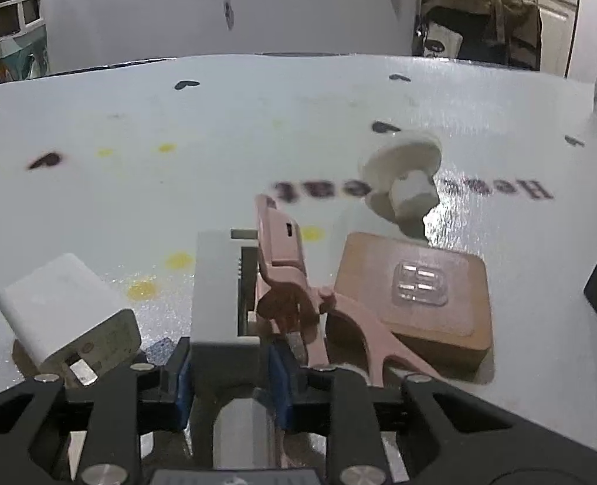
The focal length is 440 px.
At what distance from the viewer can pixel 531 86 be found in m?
0.55

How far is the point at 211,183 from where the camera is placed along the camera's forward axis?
287 millimetres

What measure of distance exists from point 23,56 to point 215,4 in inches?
21.61

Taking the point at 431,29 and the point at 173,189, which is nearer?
the point at 173,189

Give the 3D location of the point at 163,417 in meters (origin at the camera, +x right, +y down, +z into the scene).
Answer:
(-0.031, 0.041, 0.093)

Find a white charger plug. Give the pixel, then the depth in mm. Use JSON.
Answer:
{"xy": [68, 318], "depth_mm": 151}

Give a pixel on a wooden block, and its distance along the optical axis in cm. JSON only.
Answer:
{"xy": [457, 319], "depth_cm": 18.1}

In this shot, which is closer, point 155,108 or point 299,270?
point 299,270

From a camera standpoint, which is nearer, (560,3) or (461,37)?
(461,37)

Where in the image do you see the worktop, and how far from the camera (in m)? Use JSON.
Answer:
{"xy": [118, 183], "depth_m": 0.283}

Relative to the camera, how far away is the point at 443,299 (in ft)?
0.62

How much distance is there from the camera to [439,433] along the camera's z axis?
7.3 cm

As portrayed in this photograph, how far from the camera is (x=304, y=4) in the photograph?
1.14 m

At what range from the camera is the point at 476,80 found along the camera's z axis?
1.739 feet

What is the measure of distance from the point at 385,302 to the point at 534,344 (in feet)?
0.27

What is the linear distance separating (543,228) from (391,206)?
112mm

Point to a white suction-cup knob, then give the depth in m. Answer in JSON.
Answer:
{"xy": [402, 171], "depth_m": 0.252}

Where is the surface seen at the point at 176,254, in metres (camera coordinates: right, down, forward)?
(-0.065, 0.007, 0.228)

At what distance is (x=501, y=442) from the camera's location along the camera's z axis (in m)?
0.07

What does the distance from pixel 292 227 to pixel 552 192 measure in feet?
0.82

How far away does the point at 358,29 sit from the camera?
47.49 inches
